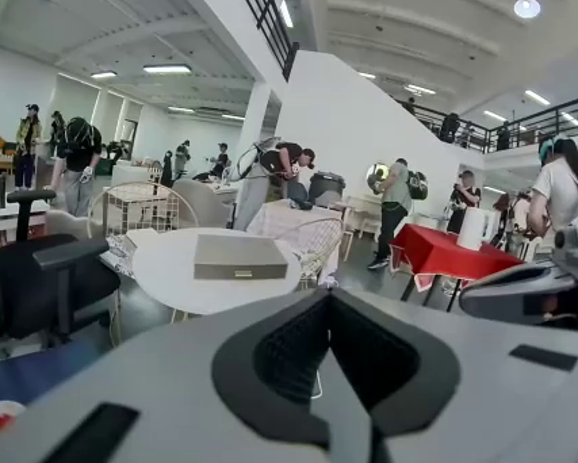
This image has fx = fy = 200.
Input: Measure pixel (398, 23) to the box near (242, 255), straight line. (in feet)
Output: Approximately 23.2 ft
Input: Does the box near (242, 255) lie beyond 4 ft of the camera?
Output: No
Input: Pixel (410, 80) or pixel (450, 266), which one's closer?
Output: Pixel (450, 266)
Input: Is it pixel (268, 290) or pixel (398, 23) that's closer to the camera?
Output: Pixel (268, 290)
